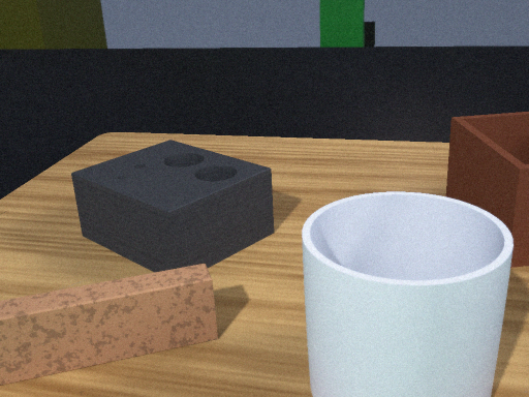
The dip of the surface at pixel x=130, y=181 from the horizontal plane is 1 degree.
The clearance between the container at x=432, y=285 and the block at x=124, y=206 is 10.7cm.
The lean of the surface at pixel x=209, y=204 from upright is 0 degrees.
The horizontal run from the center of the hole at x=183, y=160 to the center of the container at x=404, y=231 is 21.5cm.
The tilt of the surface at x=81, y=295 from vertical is 90 degrees.
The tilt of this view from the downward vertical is 67 degrees.
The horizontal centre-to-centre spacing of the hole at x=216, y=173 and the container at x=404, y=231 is 17.8cm.
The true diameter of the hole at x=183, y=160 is 2.8cm.
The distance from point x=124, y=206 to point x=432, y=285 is 22.7cm.
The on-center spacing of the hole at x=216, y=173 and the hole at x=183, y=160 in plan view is 3.7cm.
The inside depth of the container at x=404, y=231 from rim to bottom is 7.1cm.
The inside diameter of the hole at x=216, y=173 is 2.8cm.
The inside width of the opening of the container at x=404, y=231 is 7.8cm.
